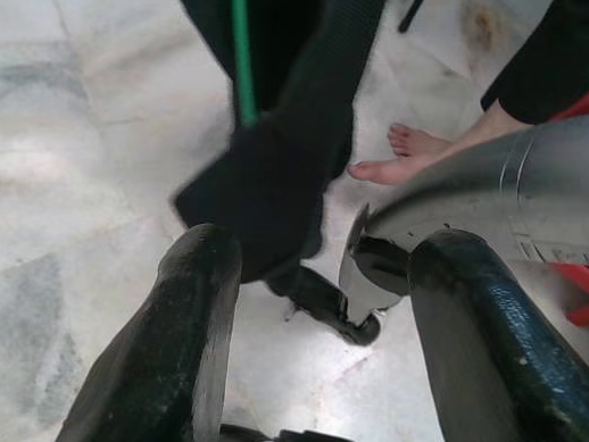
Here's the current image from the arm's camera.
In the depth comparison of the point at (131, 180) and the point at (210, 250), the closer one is the point at (210, 250).
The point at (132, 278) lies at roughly 73 centimeters from the camera.
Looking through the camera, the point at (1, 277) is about 68 centimeters away.
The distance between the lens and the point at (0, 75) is 80 centimeters.
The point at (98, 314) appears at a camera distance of 70 centimeters.
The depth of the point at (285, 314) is 77 centimeters.
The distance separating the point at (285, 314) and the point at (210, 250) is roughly 70 centimeters.
